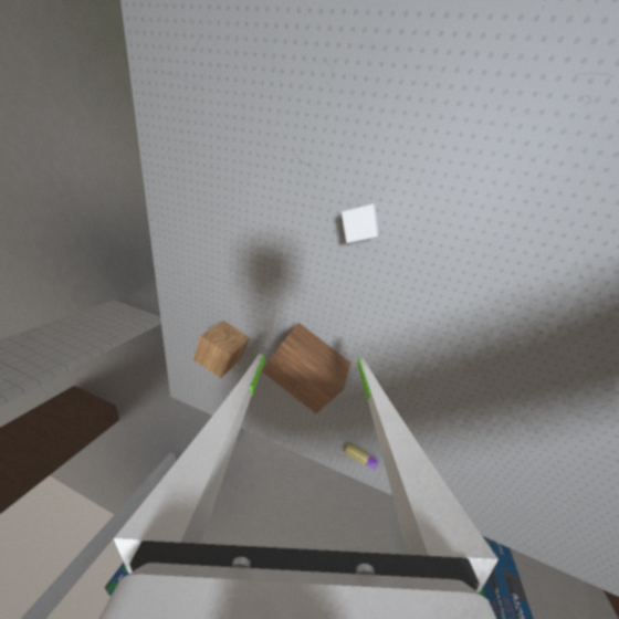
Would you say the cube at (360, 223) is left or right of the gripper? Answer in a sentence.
Measured against the claw, the cube at (360, 223) lies right.
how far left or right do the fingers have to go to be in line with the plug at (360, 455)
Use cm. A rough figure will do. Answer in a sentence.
Taken left-right from the claw, the plug at (360, 455) is located 6 centimeters to the right.
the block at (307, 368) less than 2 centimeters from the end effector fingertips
no
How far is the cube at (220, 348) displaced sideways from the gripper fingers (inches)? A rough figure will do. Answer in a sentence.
The arm's lateral step to align the jaws with the cube at (220, 348) is 4 inches to the left.
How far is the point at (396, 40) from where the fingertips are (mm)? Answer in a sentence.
From the end effector fingertips to the point at (396, 40) it is 225 millimeters.
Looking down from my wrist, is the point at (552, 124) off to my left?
no
